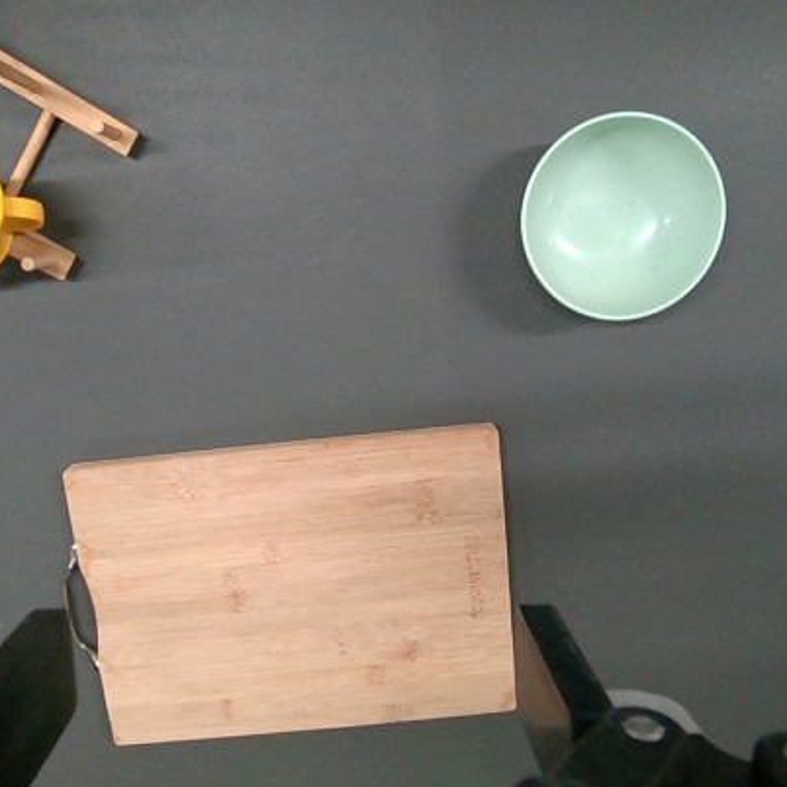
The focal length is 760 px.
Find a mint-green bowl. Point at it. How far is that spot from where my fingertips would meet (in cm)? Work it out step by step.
Where the fingertips would meet: pixel (296, 655), depth ≈ 16.4 cm
Mint-green bowl: pixel (623, 208), depth ≈ 53.6 cm
Forward = object depth - fingertip depth = 53.6 - 16.4 = 37.2 cm
Right of the fingertips ≈ 20.8 cm
Down from the fingertips ≈ -17.6 cm
Total distance = √(forward² + right² + down²) = √(37.2² + 20.8² + (-17.6)²) = 46.1 cm
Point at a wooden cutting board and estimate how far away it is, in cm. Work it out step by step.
Pixel: (292, 586)
Edges: (94, 606), (506, 566)
Size in the image = √((506 - 94)² + (606 - 566)²) = 414 px
Real size ≈ 32.4 cm
Distance from the camera = focal length × real size / size in the image = 760 × 32.4 / 414 = 59.5 cm
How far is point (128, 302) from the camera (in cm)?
56.4
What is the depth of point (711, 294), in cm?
56.1
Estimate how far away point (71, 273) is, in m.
0.56
